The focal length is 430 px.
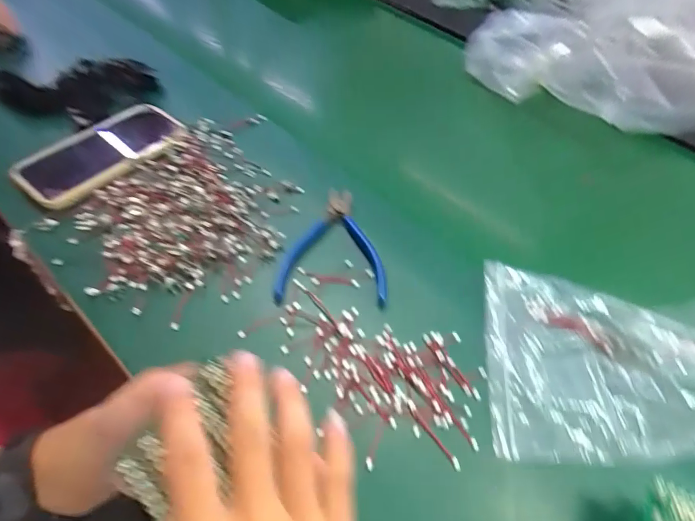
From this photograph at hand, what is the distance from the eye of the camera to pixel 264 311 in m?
0.396

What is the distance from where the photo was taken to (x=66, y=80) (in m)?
0.582

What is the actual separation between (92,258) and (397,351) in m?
0.304

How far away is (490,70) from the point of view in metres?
0.660

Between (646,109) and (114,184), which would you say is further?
(646,109)

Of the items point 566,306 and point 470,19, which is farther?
point 470,19

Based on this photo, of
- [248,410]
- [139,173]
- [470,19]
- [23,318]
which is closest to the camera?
[248,410]

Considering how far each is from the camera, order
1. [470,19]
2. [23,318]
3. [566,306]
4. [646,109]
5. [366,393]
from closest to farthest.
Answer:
[366,393], [566,306], [646,109], [23,318], [470,19]

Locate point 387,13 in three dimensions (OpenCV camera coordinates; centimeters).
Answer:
(7.4, -44.5, 80.2)

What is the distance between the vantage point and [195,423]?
20.0 cm

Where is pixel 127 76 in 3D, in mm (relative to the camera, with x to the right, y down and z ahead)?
(-286, -240, 596)

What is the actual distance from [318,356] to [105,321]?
8.09 inches

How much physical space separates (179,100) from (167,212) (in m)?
0.384

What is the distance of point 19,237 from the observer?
0.444 m

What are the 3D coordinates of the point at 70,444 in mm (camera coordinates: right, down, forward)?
(-190, 128, 304)

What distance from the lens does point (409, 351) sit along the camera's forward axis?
368 millimetres

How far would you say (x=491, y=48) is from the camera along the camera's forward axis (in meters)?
0.639

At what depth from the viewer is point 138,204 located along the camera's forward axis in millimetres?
464

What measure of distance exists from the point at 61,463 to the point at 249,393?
0.180 meters

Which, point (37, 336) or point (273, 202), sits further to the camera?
point (37, 336)

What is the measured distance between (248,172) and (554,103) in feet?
1.393

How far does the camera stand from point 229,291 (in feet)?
1.328

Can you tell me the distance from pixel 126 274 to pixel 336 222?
0.205 meters
